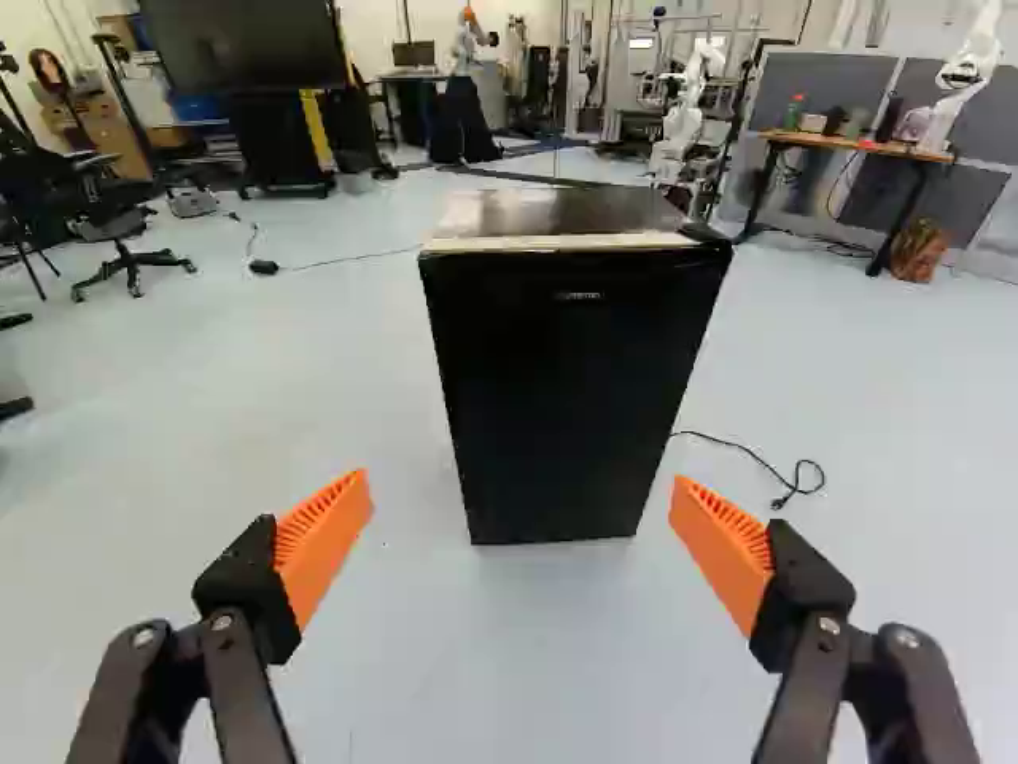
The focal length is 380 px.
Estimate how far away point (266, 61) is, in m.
3.09
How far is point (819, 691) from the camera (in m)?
0.09
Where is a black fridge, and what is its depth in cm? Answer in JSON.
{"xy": [573, 384], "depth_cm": 71.1}
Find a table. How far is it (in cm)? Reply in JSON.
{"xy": [859, 147], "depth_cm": 227.1}
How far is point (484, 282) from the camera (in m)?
0.58
